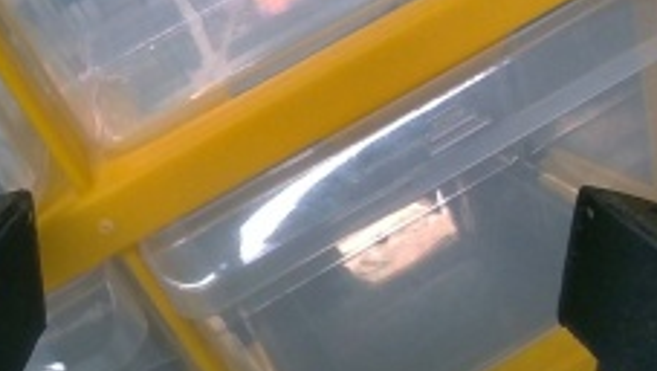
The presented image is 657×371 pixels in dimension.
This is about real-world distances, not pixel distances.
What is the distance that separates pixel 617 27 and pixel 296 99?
62mm

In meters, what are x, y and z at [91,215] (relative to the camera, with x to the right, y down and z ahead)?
(-0.039, 0.005, 0.098)

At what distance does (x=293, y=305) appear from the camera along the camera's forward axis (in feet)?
0.446

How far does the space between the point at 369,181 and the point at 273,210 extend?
0.018 m

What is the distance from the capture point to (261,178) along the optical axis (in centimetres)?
11.0

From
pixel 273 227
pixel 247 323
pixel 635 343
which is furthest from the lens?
pixel 247 323

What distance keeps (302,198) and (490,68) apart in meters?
0.042

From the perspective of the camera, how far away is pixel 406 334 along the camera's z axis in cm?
15.0

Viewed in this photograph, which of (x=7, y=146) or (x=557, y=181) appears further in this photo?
(x=557, y=181)

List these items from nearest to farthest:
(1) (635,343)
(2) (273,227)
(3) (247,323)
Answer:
(1) (635,343) < (2) (273,227) < (3) (247,323)

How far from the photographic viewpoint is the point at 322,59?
0.110 m

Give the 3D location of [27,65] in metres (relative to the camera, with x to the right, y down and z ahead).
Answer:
(-0.046, -0.018, 0.090)

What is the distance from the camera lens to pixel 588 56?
122 millimetres

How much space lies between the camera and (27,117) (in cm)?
9.1

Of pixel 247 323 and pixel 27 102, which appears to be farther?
pixel 247 323

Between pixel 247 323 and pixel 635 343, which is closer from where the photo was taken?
pixel 635 343

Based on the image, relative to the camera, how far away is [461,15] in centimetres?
11.4

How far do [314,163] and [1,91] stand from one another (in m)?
0.053

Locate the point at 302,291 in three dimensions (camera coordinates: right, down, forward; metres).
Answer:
(-0.006, 0.023, 0.136)

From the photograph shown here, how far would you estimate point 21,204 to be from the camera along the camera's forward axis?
8.3cm

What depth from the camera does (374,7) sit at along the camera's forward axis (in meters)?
0.113

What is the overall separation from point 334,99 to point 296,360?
0.202ft
